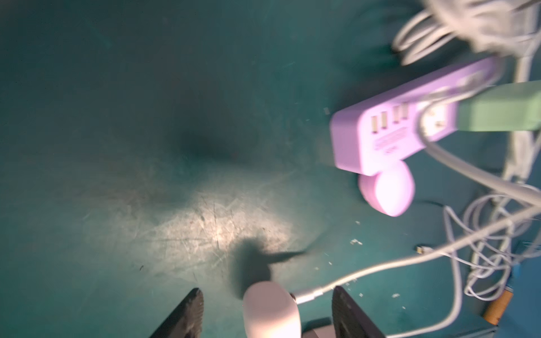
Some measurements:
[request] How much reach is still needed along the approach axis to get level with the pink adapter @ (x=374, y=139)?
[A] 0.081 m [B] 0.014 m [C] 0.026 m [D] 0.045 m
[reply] A
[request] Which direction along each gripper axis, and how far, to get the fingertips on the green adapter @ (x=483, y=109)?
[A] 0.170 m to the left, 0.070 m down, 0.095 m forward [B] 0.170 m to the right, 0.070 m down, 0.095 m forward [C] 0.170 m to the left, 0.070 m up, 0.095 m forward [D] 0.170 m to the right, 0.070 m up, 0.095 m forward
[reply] D
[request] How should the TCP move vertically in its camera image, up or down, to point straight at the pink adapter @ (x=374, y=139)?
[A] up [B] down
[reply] A
